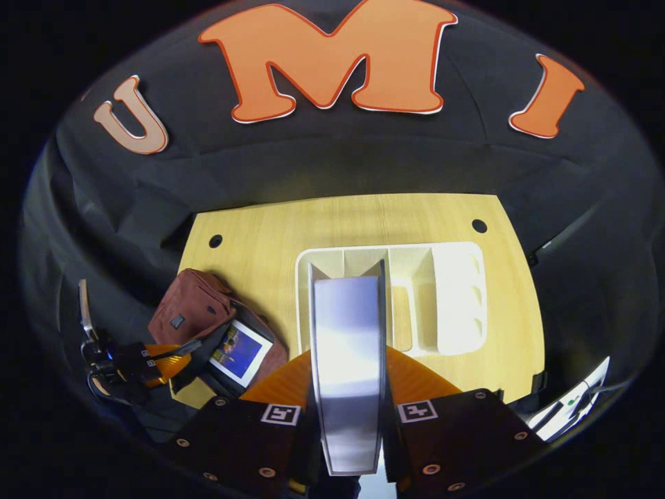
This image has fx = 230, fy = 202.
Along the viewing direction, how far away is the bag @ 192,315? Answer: 45.5 cm.
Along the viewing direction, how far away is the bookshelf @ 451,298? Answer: 34.8 cm.
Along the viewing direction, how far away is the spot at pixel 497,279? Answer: 50.4 cm.
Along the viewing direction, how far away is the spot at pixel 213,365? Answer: 43.6 cm.
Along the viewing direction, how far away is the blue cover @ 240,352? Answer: 45.3 cm.
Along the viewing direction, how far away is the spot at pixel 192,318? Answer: 45.3 cm.
